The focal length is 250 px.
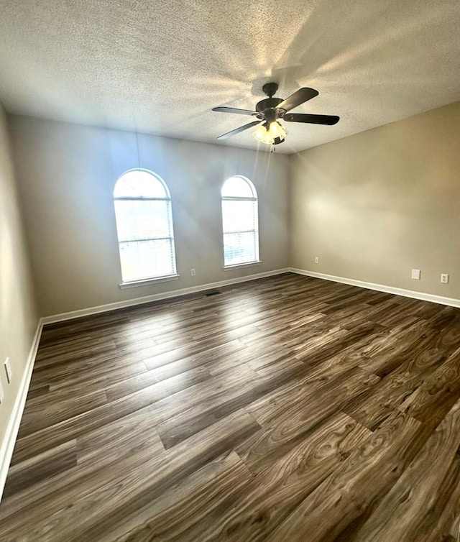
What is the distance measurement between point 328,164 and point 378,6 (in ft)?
10.5

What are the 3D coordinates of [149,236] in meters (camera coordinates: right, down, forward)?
(-1.35, -0.58, 4.12)

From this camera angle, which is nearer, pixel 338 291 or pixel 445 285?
pixel 445 285

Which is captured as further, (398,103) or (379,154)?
(379,154)

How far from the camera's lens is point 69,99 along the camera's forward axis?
271 cm

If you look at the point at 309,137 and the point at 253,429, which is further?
the point at 309,137

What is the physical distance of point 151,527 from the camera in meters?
1.08

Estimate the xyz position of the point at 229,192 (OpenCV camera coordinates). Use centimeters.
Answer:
(-1, -155, 487)

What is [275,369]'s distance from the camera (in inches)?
85.8

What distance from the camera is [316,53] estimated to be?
2104 millimetres

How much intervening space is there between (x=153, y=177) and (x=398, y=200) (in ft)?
12.9

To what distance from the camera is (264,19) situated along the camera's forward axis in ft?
5.70

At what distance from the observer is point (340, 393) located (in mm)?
1849

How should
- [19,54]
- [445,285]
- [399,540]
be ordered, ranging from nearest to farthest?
[399,540] < [19,54] < [445,285]

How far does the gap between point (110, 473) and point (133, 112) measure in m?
3.58

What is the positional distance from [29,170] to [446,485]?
185 inches

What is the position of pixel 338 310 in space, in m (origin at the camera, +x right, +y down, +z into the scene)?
(1.51, 0.56, 3.43)

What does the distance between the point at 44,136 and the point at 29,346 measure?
2.62 metres

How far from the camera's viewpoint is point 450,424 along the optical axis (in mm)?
1526

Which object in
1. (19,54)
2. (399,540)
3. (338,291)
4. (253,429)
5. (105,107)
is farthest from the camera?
(338,291)

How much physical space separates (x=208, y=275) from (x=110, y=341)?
7.33 feet

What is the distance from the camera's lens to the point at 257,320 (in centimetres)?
321

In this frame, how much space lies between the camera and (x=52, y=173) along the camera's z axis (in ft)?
10.7
